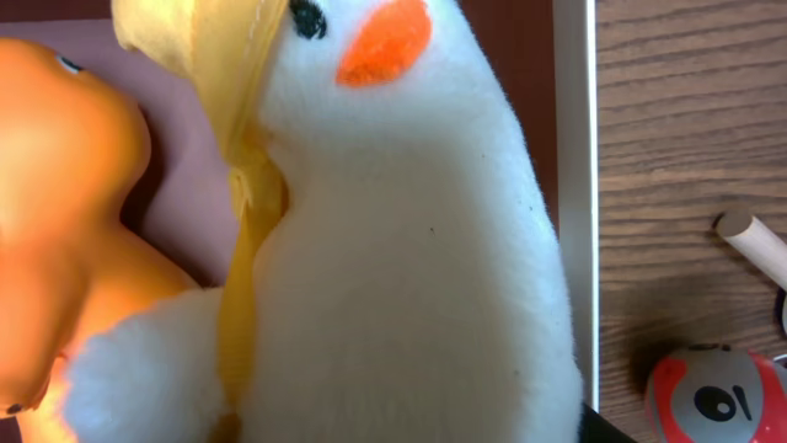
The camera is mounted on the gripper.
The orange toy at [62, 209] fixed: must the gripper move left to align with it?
Yes
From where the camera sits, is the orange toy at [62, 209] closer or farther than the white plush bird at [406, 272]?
Farther
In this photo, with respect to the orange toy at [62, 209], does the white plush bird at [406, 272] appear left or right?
Right
